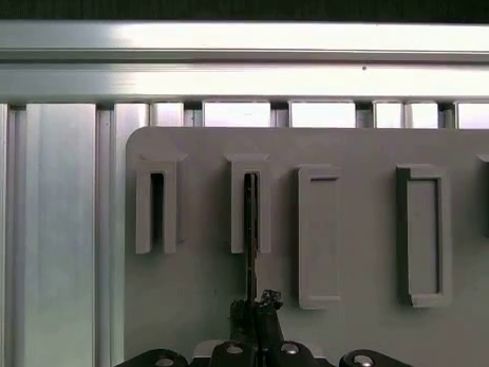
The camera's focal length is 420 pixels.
* **the grey holder block @ 422,184 distance from lens:** 18 cm
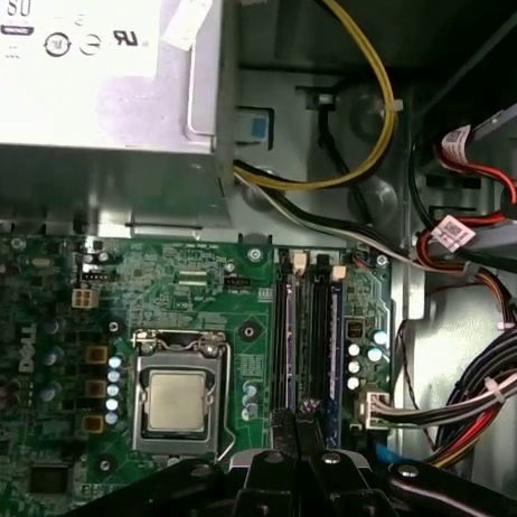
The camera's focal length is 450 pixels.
* **the CPU socket @ 182,365 distance from lens:** 24 cm
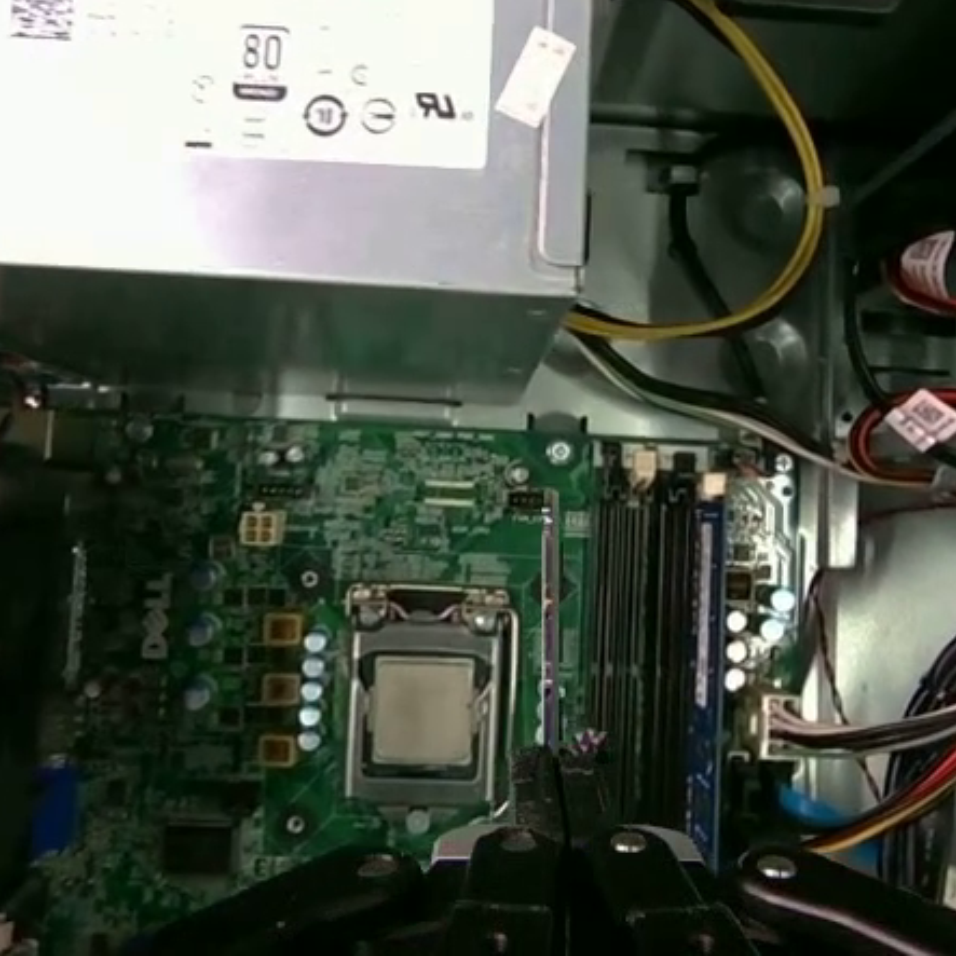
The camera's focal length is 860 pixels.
* **the CPU socket @ 432,674 distance from lens:** 26 cm
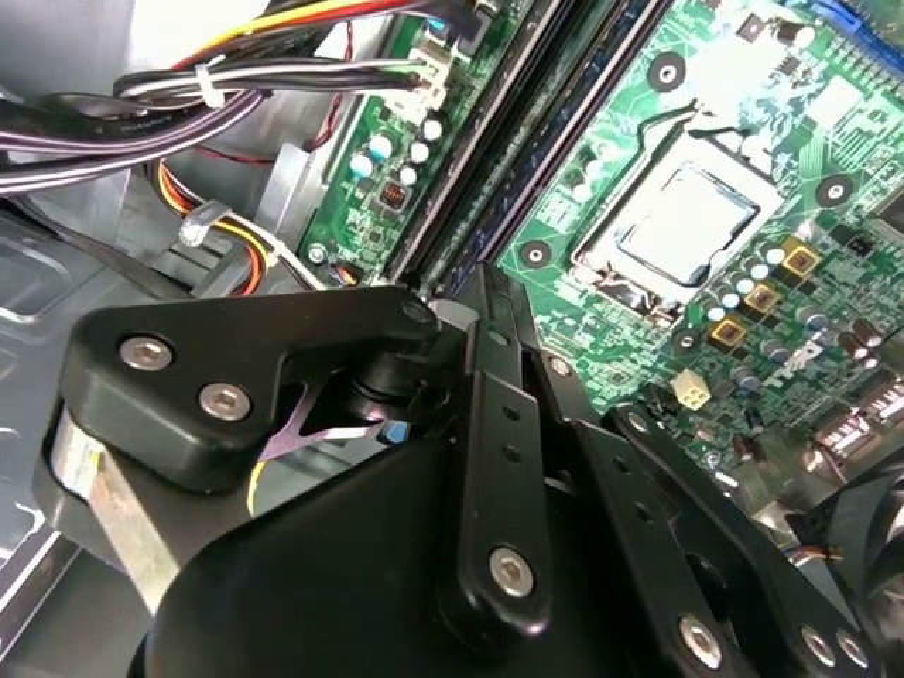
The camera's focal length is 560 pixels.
* **the processor socket @ 692,201 distance from lens:** 19 cm
